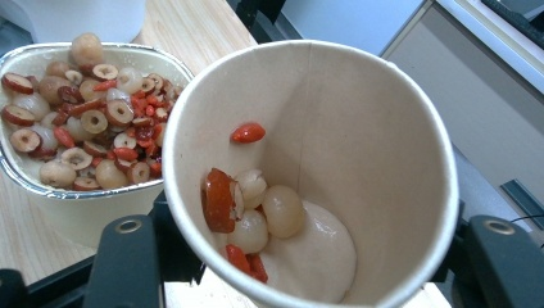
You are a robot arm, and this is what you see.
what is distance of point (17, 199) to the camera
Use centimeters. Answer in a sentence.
The scene depth at point (17, 199) is 26.0 cm.
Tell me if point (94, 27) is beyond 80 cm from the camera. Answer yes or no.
no
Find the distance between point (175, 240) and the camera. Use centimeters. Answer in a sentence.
The image puts point (175, 240) at a depth of 7.4 cm.
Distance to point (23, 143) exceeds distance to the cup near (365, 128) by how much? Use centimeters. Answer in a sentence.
From the camera, point (23, 143) is more distant than the cup near (365, 128) by 6.3 cm.
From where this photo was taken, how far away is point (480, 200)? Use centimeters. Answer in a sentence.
Seen from the camera, point (480, 200) lies at a depth of 123.6 cm.
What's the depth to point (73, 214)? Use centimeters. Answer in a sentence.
The z-distance from the camera to point (73, 214) is 19.9 cm.
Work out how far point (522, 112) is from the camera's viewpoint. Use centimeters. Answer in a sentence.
The camera's distance to point (522, 112) comes out to 105.5 cm.
